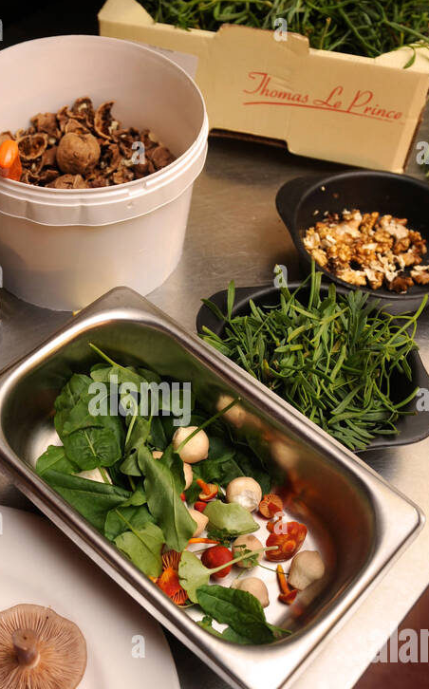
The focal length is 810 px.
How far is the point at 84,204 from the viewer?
2.90 ft

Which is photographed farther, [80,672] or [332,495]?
[332,495]

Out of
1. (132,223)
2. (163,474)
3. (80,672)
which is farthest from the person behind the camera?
(132,223)

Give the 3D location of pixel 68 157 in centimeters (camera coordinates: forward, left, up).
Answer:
(101, 18, 23)

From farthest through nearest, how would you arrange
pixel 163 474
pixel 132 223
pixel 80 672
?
pixel 132 223 > pixel 163 474 > pixel 80 672

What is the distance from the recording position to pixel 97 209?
89cm

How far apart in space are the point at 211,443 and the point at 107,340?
161 millimetres

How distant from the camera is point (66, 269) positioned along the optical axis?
3.20ft

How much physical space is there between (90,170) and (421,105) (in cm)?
46

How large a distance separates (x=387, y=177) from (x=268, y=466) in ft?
1.46

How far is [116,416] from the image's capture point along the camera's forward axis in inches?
33.5

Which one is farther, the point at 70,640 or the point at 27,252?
the point at 27,252

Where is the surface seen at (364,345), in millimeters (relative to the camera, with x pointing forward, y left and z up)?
(915, -165, -4)

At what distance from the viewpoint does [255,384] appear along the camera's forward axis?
0.83 meters

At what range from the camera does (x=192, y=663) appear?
29.5 inches

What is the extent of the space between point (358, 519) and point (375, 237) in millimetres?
448

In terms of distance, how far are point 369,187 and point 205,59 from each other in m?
0.29

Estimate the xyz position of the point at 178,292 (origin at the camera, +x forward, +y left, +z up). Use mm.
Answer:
(1095, 49, 68)

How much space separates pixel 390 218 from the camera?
1.12 m

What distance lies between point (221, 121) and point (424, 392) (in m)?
0.58

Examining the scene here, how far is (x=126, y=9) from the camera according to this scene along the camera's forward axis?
117 cm

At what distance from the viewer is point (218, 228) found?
3.88 feet

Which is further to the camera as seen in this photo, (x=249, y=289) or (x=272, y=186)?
(x=272, y=186)
